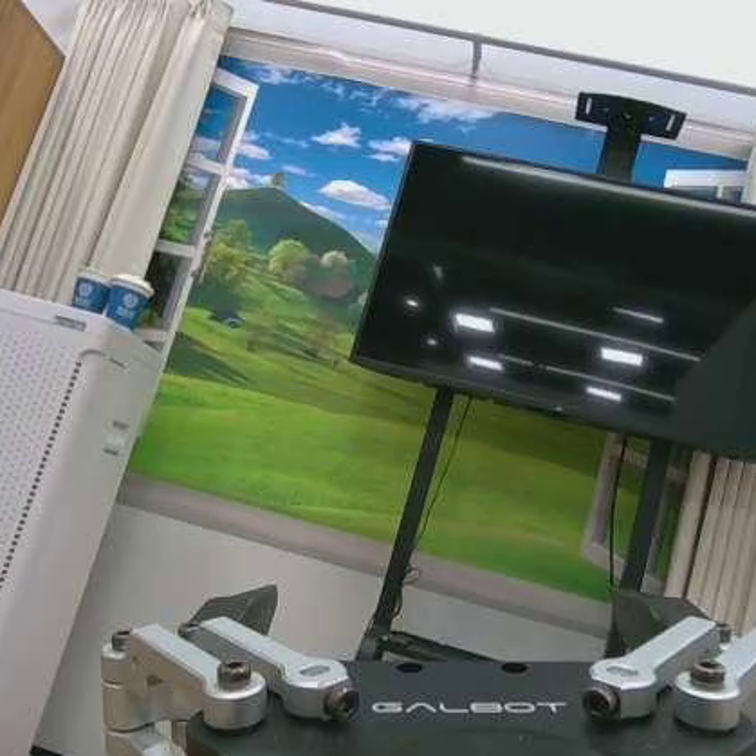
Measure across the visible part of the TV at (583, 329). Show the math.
Real span: about 55.4 cm
Edges: (566, 418), (613, 181)
Span in pixels = sqrt((613 - 566)^2 + (418 - 181)^2) = 242 px
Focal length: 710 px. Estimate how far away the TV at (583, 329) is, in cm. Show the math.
Distance from the camera = focal length * real span / span in pixels = 710 * 55.4 / 242 = 162.5 cm
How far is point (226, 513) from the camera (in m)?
1.782
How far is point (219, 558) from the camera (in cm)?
176.4
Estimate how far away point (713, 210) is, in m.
1.546
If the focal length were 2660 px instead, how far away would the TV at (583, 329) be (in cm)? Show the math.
Distance from the camera = focal length * real span / span in pixels = 2660 * 55.4 / 242 = 608.9 cm
